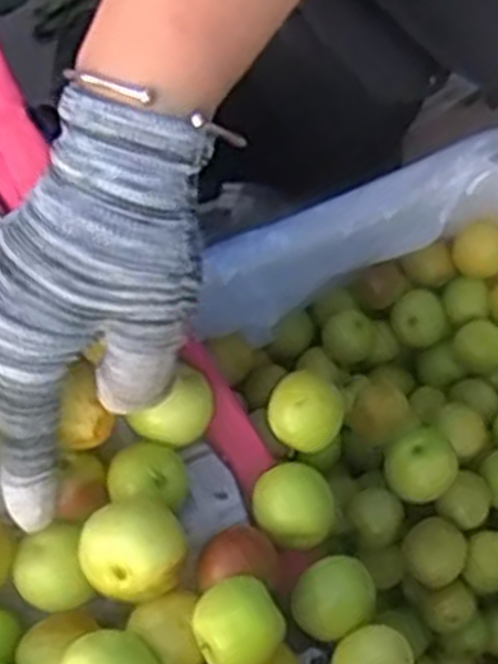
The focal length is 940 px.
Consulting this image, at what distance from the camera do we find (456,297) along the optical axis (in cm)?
58.8

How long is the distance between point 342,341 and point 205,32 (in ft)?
1.001

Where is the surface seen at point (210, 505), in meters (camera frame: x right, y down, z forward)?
(-0.015, 0.070, 0.379)

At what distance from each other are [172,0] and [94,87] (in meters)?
0.035

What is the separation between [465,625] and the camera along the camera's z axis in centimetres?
51.2

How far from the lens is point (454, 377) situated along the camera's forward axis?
593mm

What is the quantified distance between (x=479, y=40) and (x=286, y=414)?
0.188m

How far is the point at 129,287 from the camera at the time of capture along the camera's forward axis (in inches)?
12.12

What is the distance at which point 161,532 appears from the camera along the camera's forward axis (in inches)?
13.31

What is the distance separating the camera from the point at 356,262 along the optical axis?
0.564 metres

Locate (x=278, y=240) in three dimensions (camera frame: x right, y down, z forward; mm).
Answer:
(18, -50, 538)

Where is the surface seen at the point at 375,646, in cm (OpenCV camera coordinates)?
(4.7, 11.8, 34.1)

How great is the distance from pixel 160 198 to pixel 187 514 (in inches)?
5.30

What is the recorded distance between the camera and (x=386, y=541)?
52.0cm

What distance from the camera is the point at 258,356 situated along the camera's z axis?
598 millimetres

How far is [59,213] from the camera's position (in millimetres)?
308

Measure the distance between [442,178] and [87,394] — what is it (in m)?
0.274

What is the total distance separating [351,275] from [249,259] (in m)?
0.077
